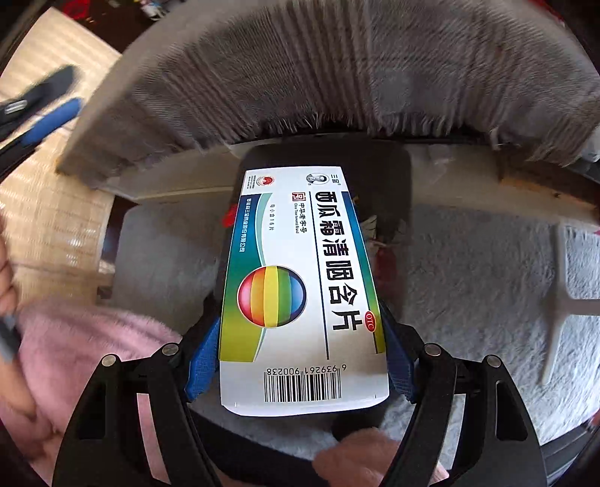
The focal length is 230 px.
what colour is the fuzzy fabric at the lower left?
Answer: pink
For this image, determine the depth of the spot at pixel (351, 61).
Answer: 117 mm.
Estimate how far from the lens the spot at pixel (105, 218) is.
Answer: 751 mm.
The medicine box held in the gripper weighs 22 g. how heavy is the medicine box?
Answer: 22 g
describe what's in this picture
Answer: A gripper with black and blue jaws is holding a medicine box with Chinese text above a grey floor, with a fringed cloth and a person's pink clothing nearby.
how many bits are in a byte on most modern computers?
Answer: 8 bits
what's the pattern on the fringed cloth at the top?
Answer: woven stripes
